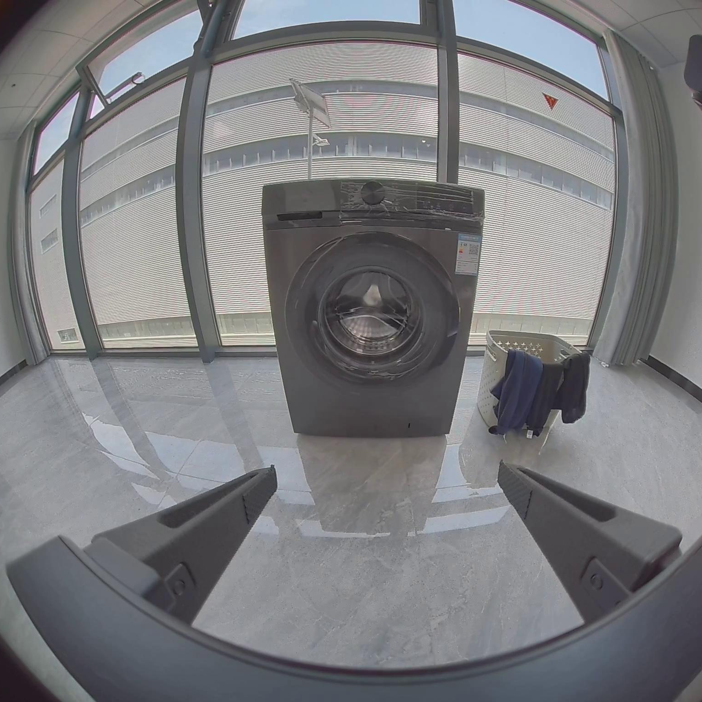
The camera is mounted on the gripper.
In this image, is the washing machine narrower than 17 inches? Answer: no
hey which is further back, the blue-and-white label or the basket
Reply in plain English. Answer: The basket is farther.
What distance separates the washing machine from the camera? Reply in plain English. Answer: 23.3 inches from the camera.
